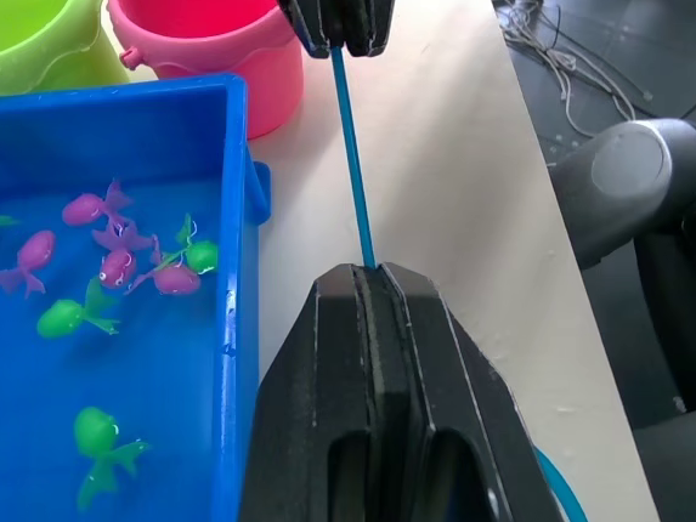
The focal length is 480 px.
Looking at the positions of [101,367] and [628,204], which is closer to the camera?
[101,367]

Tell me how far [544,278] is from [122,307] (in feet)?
0.768

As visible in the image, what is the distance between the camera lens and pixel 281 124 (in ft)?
1.091

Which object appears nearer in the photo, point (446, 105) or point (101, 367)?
point (101, 367)

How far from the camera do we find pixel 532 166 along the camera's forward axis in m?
0.311

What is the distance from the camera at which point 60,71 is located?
267mm

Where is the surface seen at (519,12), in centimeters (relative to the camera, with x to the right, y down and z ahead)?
(47.2, -68.5, 127.8)

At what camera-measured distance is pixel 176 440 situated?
225mm

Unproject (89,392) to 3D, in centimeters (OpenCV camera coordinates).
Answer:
(-12.8, 6.5, 23.9)

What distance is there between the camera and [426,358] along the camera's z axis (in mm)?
62

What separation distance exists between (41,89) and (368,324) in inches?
11.07

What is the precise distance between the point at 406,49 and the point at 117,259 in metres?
0.266

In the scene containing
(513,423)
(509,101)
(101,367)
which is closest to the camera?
(513,423)

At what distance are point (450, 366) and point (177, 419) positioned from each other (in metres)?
0.201

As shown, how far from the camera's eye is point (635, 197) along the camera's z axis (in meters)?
0.368

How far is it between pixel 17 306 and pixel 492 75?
345 millimetres

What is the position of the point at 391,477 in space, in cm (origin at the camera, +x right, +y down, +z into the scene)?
(0.5, 2.7, 6.1)

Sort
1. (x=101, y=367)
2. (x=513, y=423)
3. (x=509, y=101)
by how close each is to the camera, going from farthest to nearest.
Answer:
(x=509, y=101) > (x=101, y=367) > (x=513, y=423)

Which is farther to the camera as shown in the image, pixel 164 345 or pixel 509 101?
pixel 509 101

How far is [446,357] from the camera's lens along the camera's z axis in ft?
0.209

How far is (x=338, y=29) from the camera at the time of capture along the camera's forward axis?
9.7cm

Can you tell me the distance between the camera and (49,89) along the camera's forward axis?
0.267 m

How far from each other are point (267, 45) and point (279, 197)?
90 millimetres
